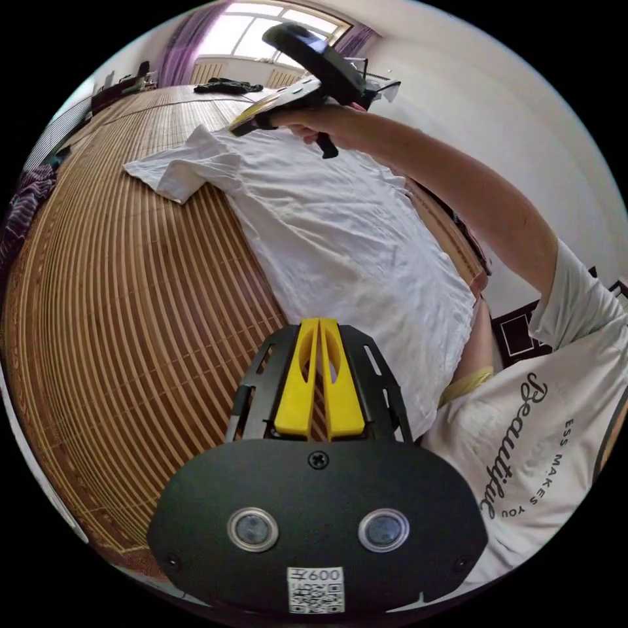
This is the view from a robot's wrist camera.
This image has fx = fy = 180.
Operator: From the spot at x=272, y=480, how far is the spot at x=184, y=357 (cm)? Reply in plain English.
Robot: Estimated: 20.3 cm.
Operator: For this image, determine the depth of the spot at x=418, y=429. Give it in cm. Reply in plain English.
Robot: I'd say 32.3 cm.
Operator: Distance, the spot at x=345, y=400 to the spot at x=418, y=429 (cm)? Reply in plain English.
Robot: Roughly 38.4 cm.
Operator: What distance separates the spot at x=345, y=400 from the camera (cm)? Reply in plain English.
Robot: It's about 7.2 cm away.
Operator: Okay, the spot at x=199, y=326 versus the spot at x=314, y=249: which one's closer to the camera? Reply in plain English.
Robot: Going with the spot at x=199, y=326.
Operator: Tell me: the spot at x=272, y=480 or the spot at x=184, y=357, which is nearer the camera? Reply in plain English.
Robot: Pretty sure it's the spot at x=272, y=480.
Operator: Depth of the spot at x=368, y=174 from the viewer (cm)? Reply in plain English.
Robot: 59.2 cm from the camera.
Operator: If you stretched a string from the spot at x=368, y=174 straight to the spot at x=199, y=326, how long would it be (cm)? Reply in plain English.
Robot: 79.5 cm or so.
